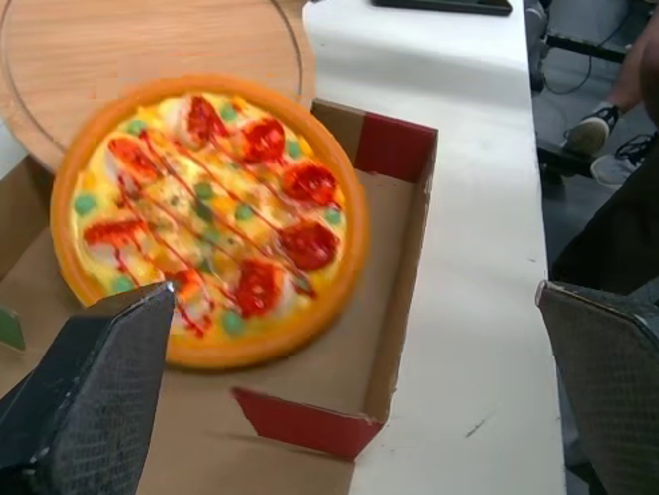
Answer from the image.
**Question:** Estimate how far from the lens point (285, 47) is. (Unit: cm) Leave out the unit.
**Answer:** 34.5

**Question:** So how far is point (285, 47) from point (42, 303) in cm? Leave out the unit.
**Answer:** 21.5

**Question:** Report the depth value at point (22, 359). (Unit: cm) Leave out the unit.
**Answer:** 24.4

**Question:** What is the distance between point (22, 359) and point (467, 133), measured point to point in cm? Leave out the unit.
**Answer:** 35.1

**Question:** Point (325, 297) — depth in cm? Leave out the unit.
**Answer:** 27.7

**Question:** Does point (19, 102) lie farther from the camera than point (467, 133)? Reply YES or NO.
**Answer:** NO

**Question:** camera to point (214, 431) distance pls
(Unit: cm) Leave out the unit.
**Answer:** 23.6

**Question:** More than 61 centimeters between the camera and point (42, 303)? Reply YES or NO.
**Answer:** NO

